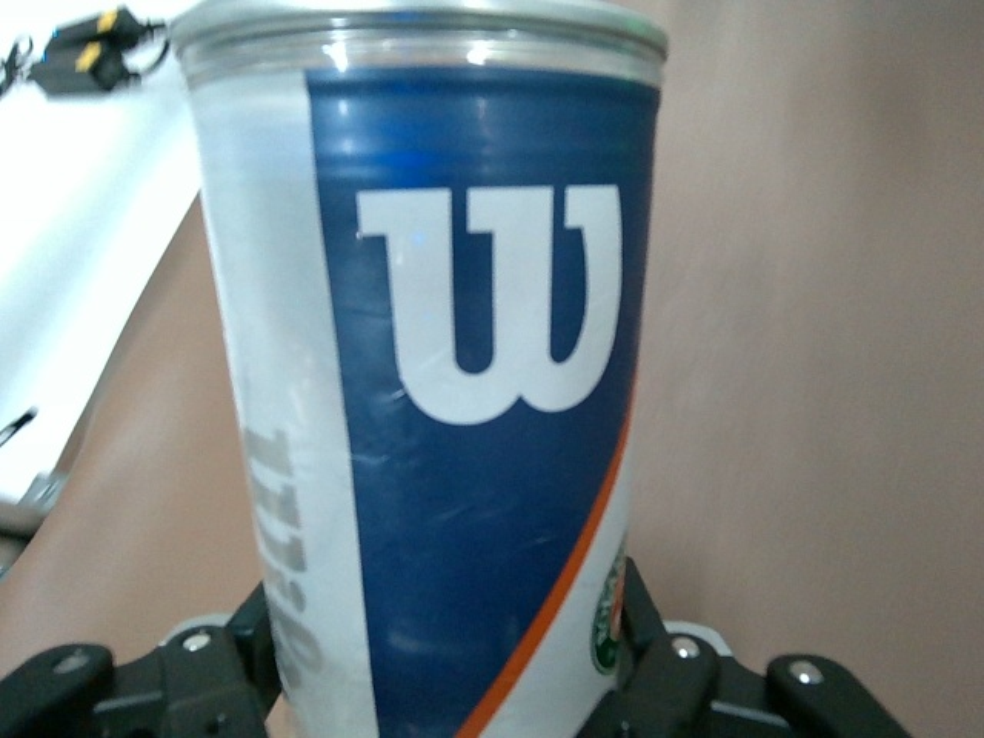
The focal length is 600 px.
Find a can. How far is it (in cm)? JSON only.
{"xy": [428, 169], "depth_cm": 7.0}
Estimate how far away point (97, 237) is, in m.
0.528
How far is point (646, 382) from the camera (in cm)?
31.5
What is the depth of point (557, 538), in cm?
9.3
